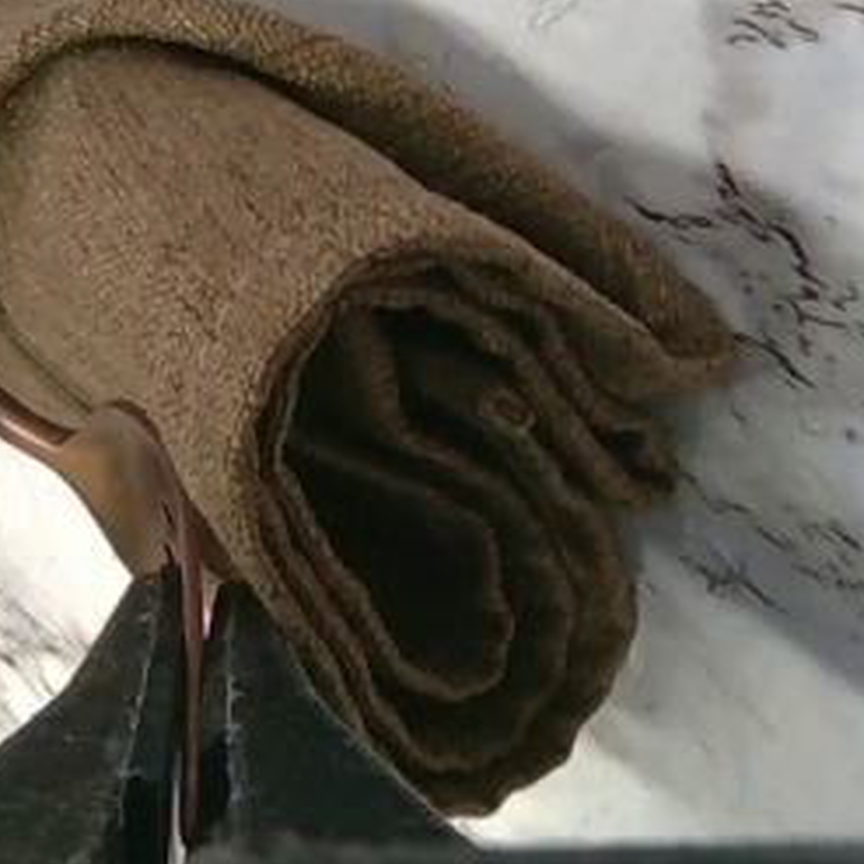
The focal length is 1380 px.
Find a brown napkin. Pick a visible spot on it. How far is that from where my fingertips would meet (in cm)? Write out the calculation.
Where the fingertips would meet: pixel (215, 606), depth ≈ 14.9 cm
Brown napkin: pixel (176, 204), depth ≈ 14.0 cm
Forward = object depth − fingertip depth = 14.0 − 14.9 = -0.9 cm
Right of the fingertips ≈ -0.4 cm
Down from the fingertips ≈ -4.2 cm
Straight-line distance = √(forward² + right² + down²) = √((-0.9)² + (-0.4)² + (-4.2)²) = 4.3 cm
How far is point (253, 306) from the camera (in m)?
0.129
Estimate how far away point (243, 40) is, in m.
0.148
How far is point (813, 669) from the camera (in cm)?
14.6
